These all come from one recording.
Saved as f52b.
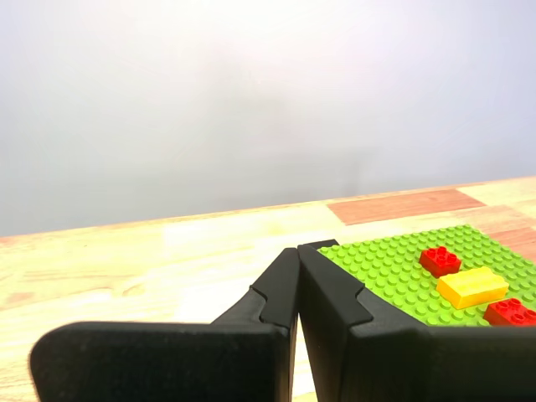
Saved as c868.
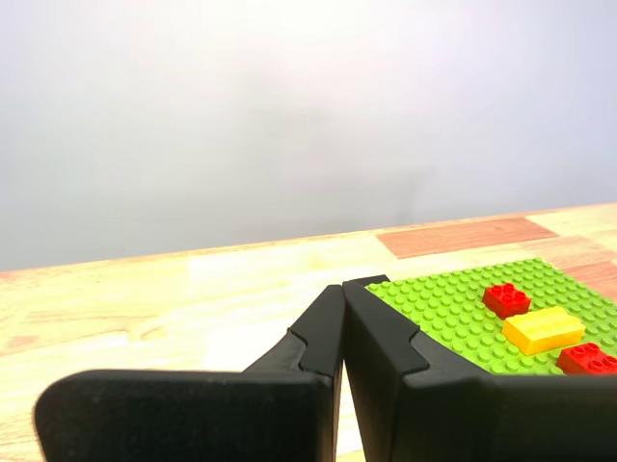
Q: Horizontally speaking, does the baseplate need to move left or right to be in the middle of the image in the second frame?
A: Left
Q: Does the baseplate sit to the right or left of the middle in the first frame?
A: Right
